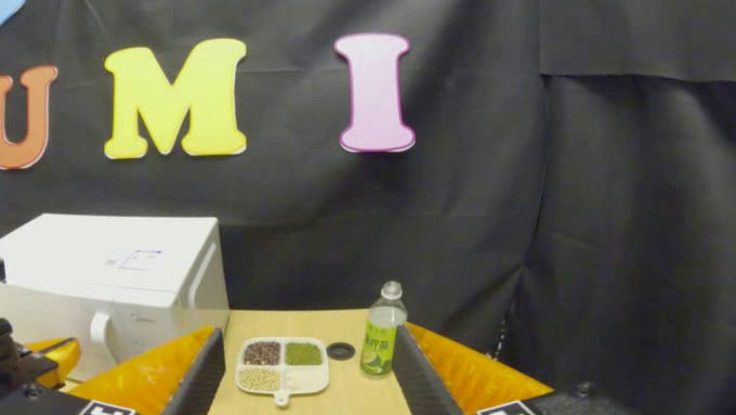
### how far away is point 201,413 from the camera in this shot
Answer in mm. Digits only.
94

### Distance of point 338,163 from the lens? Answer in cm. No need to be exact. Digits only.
75

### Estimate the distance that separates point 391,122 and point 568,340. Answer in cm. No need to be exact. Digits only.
75

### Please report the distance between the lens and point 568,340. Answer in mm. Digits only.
702

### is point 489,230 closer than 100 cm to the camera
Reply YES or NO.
YES

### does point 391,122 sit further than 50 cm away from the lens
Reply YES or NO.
YES

